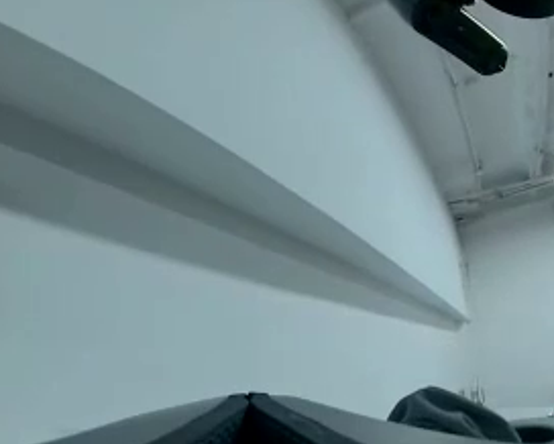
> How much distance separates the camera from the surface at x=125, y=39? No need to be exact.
Roughly 0.34 m
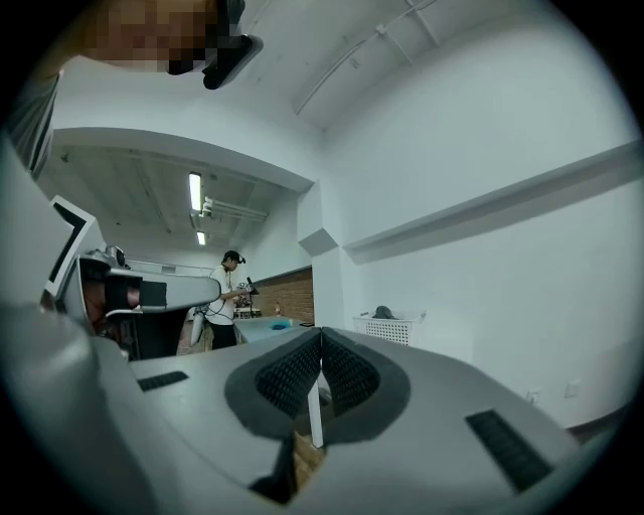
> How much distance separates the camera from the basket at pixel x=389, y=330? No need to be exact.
Roughly 0.54 m
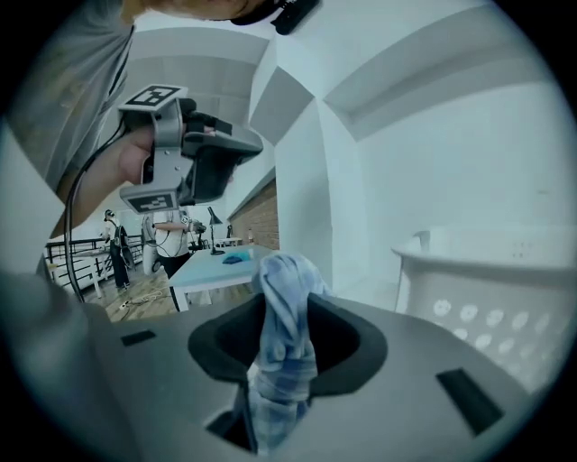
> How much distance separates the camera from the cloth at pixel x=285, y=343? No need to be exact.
Roughly 0.09 m
